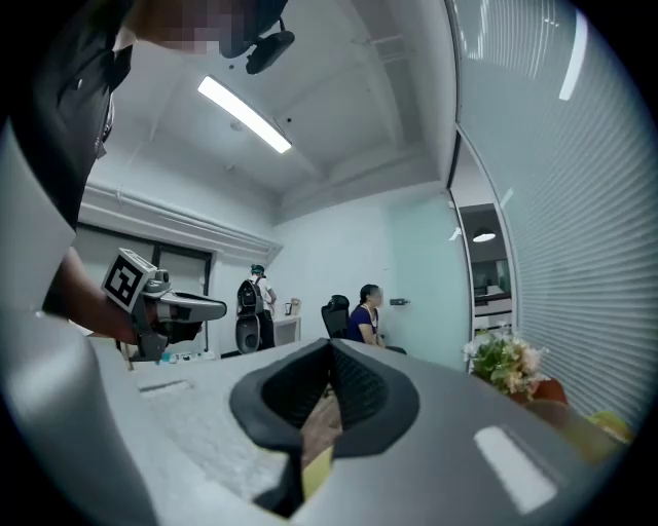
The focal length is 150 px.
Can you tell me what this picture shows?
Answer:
A wide-angle view from a gripper looks across a white-walled room with a few people in it, flowers on the right and a handheld device on the left.
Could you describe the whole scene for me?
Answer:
This is a fisheye view of a bright room with pale walls, a ceiling light and a ribbed translucent panel on the right. Someone close by on the left has a device marked with a black-and-white square pattern at their hand, while farther back one person sits and another stands wearing a dark backpack. Dark gripper jaws fill the lower middle, and a bunch of flowers is on the right.
Relative to the camera, is pixel x=228, y=305 farther off than pixel x=317, y=130?
Answer:
Yes.
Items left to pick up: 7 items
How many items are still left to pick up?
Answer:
There are 7 items left to pick up.
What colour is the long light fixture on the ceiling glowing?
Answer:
Bright white
How far is the spot @ x=338, y=313 located from pixel x=416, y=173 in cm? No need to be exact. Spell it out.
Answer:
Two hundred twenty-seven centimetres.
Which of pixel x=196, y=241 or pixel x=265, y=153 is the shorter distance from the camera?
Answer:
Pixel x=196, y=241.
What's farther from the viewpoint: pixel x=416, y=173 or the spot @ x=338, y=313?
Answer:
Pixel x=416, y=173.
